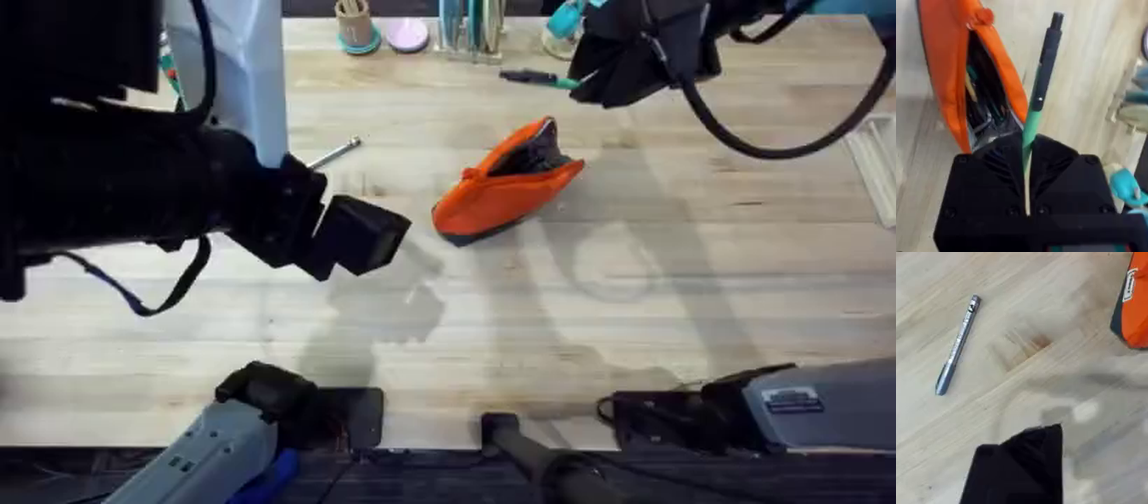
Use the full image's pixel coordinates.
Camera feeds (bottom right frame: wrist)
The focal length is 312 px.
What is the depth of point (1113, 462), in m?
0.421
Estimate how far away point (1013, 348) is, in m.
0.424
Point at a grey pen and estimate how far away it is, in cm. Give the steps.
Location: (956, 345)
Opposite edges: (938, 394), (978, 295)
Span in pixels = sqrt((978 - 938)^2 + (394 - 295)^2) = 107 px
True span: about 14.3 cm
Distance = focal length * true span / span in pixels = 312 * 14.3 / 107 = 41.7 cm
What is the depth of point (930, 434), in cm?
43.2
